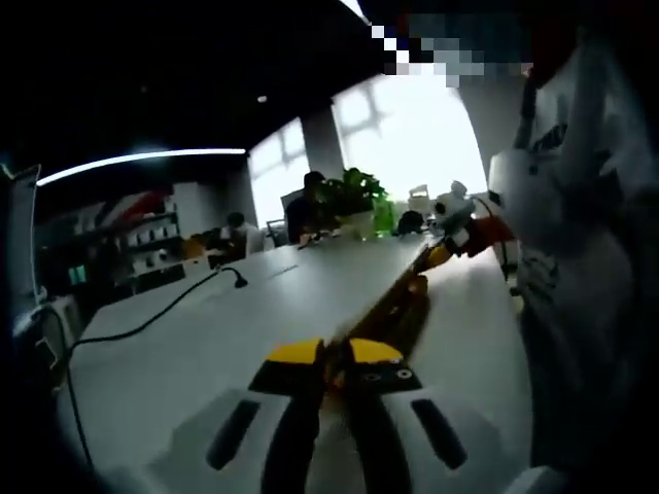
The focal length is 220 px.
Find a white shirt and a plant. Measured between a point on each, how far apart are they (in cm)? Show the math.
White shirt: pixel (254, 239), depth ≈ 272.2 cm
Plant: pixel (348, 196), depth ≈ 106.1 cm
Difference in the image plane ≈ 115.0 cm
Depth difference = 272.2 - 106.1 = 166.1 cm
Total distance = √(difference in the image plane² + depth difference²) = √(115.0² + 166.1²) = 202.0 cm
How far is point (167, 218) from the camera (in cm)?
389.7
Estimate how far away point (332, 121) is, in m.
2.85
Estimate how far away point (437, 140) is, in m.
2.09
